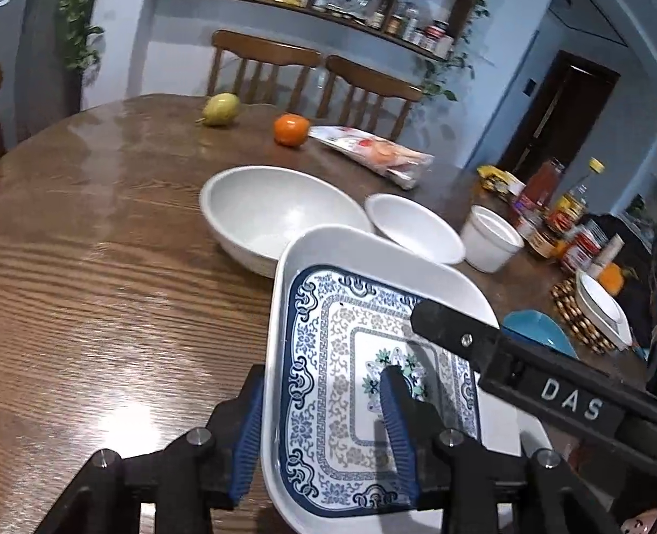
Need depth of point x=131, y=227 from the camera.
27.9 cm
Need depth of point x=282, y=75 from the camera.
118.8 cm
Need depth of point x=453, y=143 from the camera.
155.0 cm
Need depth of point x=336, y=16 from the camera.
98.4 cm
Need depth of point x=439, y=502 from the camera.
6.2 cm
